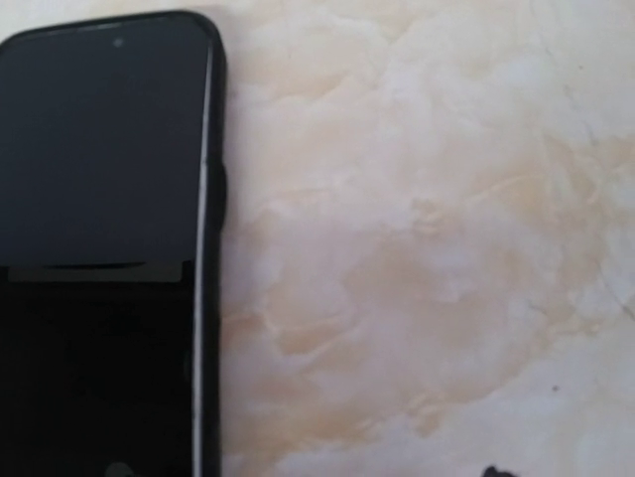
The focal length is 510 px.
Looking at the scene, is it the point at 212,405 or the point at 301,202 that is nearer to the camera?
the point at 212,405

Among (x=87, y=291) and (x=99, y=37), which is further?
(x=99, y=37)

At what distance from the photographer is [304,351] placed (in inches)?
4.70

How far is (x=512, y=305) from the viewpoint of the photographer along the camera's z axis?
0.402ft

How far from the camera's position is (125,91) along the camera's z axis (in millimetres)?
127

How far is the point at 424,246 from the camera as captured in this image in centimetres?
12.7

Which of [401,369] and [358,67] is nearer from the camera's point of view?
[401,369]

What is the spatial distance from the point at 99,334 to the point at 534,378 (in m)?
0.10

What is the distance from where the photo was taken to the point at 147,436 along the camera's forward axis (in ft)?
0.34

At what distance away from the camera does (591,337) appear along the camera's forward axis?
0.393 ft

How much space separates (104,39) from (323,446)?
0.405ft

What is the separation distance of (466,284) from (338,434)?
0.159ft

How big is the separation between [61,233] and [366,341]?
0.08m

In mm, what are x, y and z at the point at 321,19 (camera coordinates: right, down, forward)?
(3, -68, 149)

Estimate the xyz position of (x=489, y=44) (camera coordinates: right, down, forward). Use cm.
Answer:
(5.5, -6.0, 14.6)

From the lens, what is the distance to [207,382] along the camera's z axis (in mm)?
106

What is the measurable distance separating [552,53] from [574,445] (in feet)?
0.38

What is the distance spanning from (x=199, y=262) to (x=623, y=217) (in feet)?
0.38

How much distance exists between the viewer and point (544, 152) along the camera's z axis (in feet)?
0.44

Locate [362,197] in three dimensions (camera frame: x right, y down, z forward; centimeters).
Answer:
(1.3, -1.1, 13.1)

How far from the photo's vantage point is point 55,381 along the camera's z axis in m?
0.11
